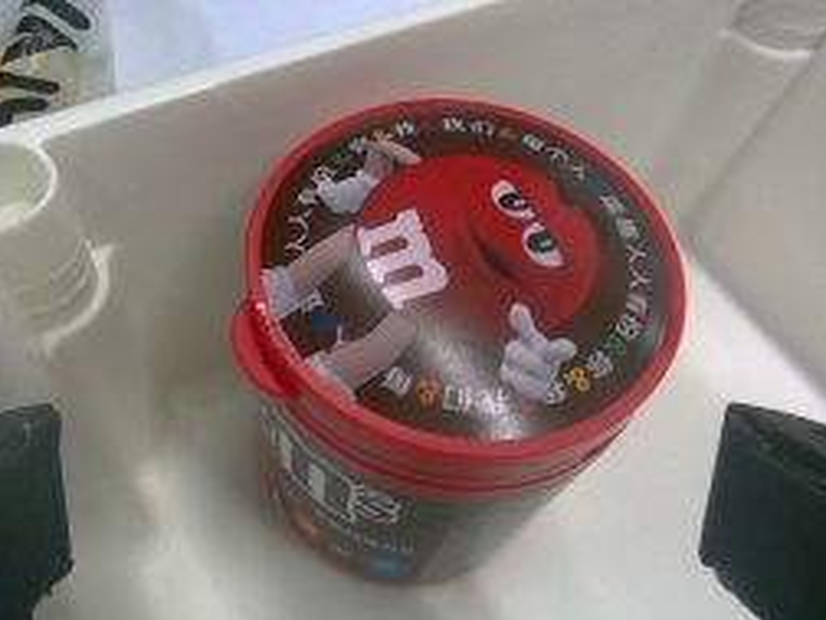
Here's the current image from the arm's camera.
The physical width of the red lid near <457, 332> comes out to 0.061 metres.
